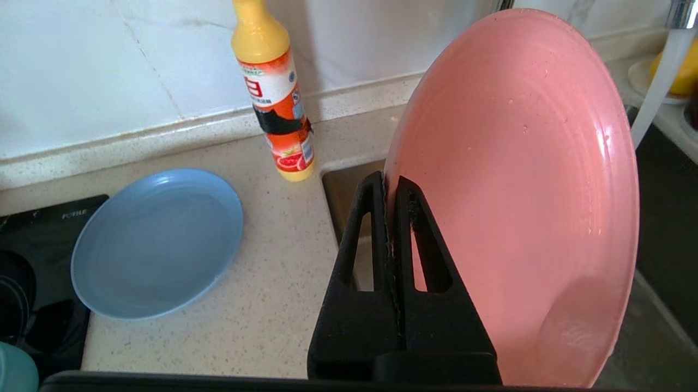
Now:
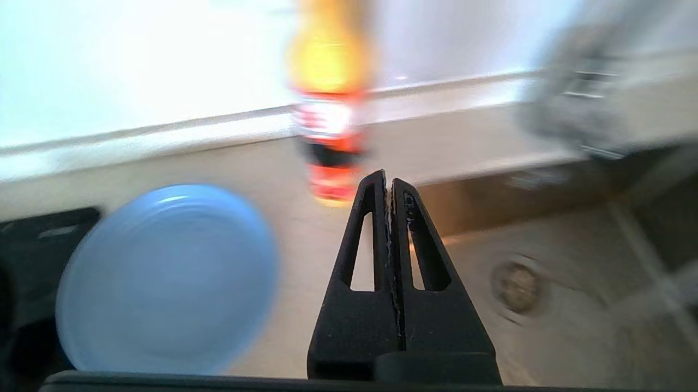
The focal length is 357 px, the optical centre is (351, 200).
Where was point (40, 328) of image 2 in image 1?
[56, 282]
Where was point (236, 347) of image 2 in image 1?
[210, 289]
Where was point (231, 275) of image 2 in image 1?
[209, 236]
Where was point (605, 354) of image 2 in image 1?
hidden
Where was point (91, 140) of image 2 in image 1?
[104, 144]
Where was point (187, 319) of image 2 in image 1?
[172, 272]
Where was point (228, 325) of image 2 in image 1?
[205, 274]
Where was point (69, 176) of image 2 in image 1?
[86, 173]
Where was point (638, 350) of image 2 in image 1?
hidden
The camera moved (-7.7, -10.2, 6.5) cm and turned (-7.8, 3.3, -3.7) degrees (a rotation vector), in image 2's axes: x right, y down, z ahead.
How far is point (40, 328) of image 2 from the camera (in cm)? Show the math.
Match in image 1: (56, 282)
Lens distortion: small
With the camera's turn undone = (56, 282) rotated by (7.8, -3.3, 3.7) degrees = (22, 215)
Parallax in y = 215 - 328 = -113 px
Pixels from centre = 215 - 200 = 15 px
Depth = (focal length * move down - pixels from centre * move ahead) / parallax = (357 * (-10.2) - 15 * 6.5) / (-113) = (-3641.4 - 97.5) / (-113) = -3738.9 / (-113) = 33.1 cm
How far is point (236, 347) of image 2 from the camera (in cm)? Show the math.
Match in image 1: (210, 289)
Lens distortion: small
With the camera's turn undone = (210, 289) rotated by (7.8, -3.3, 3.7) degrees = (185, 230)
Parallax in y = 230 - 347 = -117 px
Pixels from centre = 230 - 200 = 30 px
Depth = (focal length * move down - pixels from centre * move ahead) / parallax = (357 * (-10.2) - 30 * 6.5) / (-117) = (-3641.4 - 195) / (-117) = -3836.4 / (-117) = 32.8 cm
